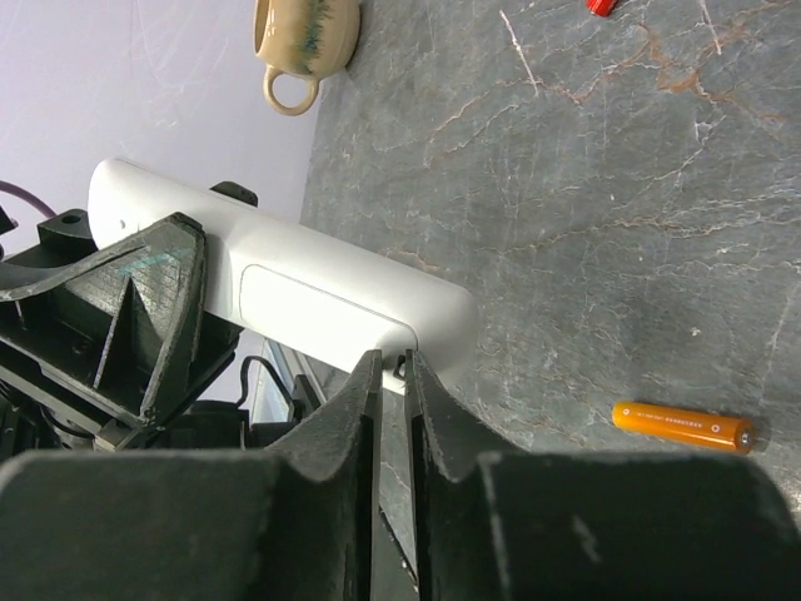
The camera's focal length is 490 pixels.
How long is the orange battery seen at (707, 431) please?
Approx. 4.3cm.
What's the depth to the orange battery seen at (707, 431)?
Approx. 14.6cm.
